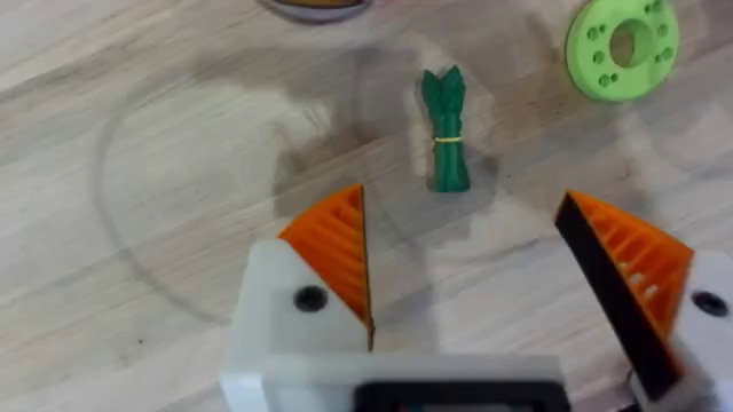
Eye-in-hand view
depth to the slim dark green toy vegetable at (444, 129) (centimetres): 33.4
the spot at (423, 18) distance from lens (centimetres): 34.2
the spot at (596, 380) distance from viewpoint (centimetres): 39.8
